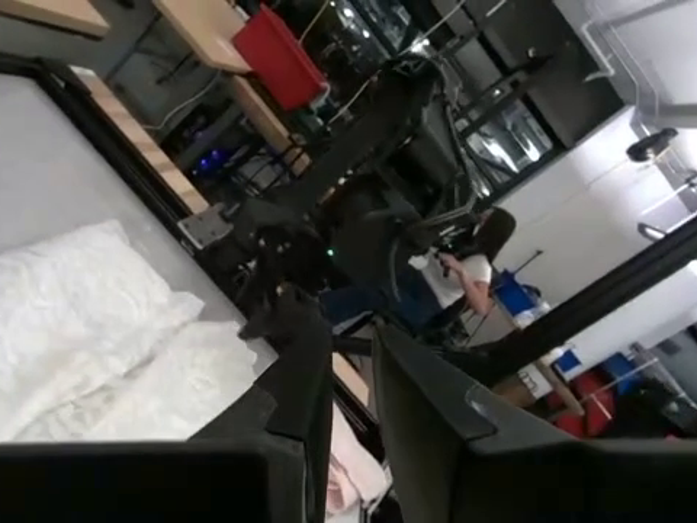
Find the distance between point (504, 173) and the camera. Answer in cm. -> 495.5
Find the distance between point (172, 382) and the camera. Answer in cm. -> 46.8
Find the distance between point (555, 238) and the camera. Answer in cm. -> 480.6
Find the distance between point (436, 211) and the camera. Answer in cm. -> 47.1
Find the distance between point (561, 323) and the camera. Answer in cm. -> 65.8
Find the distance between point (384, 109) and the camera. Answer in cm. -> 63.7
